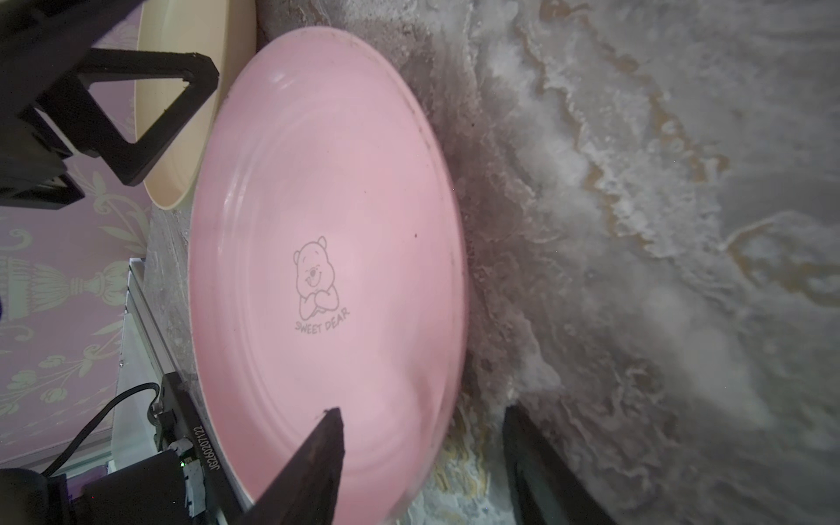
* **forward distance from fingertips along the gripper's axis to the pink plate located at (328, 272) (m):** 0.06
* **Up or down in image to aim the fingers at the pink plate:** up
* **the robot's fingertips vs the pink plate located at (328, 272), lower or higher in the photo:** lower
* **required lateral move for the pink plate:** left
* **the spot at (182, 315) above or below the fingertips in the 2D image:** above
